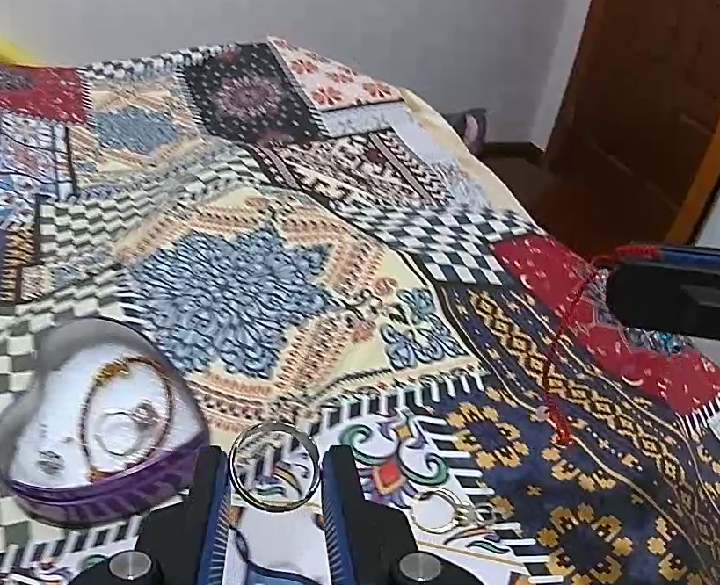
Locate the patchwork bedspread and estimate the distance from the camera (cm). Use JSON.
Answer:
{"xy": [260, 290], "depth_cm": 31.8}

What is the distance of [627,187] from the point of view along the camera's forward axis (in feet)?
5.960

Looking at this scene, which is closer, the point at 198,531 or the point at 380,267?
the point at 198,531

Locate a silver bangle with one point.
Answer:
(275,505)

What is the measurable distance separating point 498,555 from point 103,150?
54.7cm

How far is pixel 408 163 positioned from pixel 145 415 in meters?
0.483

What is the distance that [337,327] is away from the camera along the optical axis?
0.289 metres

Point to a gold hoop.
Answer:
[440,511]

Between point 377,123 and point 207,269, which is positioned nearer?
point 207,269

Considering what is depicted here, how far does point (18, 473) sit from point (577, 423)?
26.5 cm

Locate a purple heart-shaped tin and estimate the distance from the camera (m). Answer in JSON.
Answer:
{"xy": [102, 492], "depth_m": 0.193}

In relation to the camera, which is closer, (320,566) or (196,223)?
(320,566)

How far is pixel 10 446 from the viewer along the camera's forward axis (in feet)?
0.635

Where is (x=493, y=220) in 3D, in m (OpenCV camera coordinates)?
(0.114, -0.061, 0.445)

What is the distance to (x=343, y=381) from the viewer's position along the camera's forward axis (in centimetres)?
24.9

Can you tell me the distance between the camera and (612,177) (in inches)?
73.81

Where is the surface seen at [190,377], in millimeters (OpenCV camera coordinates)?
(-88, 44, 271)

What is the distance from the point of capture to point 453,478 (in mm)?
218

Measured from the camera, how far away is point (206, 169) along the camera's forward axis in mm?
446

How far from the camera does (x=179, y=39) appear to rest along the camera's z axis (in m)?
1.257

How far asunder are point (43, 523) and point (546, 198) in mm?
2135
